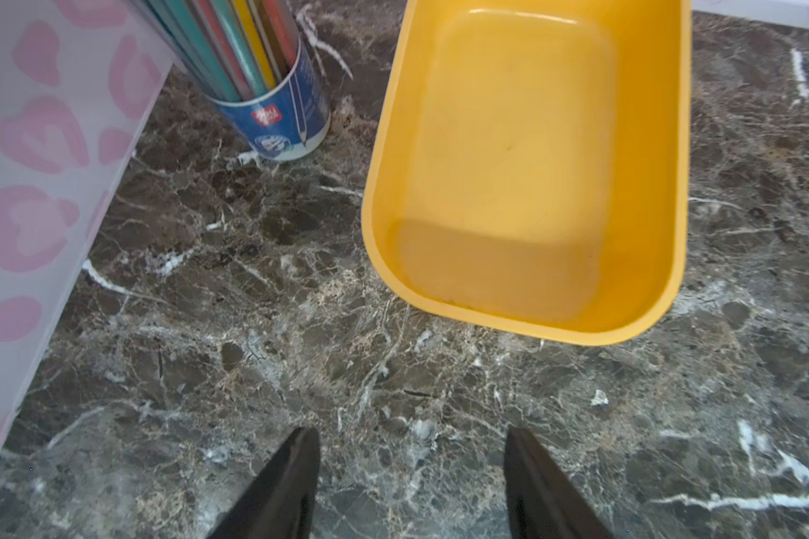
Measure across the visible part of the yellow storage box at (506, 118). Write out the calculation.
Actual size ≈ 16.5 cm
Opposite edges: (385, 97), (689, 151)
Size in pixels = sqrt((689 - 385)^2 + (151 - 97)^2) = 309 px
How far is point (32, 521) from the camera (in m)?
0.229
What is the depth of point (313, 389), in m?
0.238
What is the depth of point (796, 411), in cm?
21.8
